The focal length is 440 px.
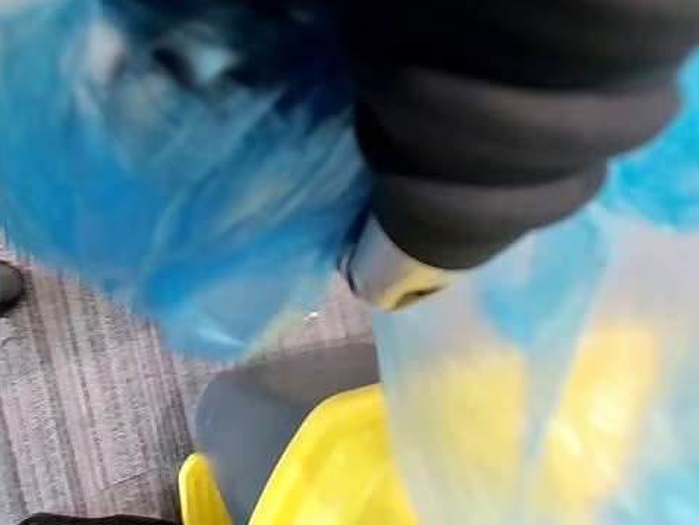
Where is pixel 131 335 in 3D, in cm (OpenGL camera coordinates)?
(-28.2, -9.4, -55.4)

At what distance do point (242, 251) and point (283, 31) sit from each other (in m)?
0.040

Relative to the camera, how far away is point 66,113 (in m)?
0.070

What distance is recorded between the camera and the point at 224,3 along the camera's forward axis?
2.51 inches

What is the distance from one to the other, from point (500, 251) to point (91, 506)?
0.635 meters

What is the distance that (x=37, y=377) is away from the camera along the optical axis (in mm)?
508

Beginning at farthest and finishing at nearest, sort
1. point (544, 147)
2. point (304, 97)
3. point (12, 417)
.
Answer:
point (12, 417), point (304, 97), point (544, 147)

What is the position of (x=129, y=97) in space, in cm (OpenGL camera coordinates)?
(-3.5, 2.6, -6.8)

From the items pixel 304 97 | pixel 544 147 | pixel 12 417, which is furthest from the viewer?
pixel 12 417

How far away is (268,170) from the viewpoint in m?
0.076

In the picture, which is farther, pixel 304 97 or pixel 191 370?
pixel 191 370

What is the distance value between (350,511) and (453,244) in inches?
6.13

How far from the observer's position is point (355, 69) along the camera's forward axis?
0.188 feet

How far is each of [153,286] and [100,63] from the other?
1.69 inches

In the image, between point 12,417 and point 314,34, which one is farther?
point 12,417

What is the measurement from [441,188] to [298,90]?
0.097 ft

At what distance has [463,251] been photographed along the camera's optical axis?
0.072 metres

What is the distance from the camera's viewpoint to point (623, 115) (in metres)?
0.051

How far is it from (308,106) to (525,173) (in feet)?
0.119

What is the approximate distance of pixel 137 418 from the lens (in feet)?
1.804

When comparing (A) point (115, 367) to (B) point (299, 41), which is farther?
(A) point (115, 367)

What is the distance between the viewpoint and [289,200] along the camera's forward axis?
0.263ft

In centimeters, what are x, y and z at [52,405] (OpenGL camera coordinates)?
(-36.0, -17.3, -51.2)
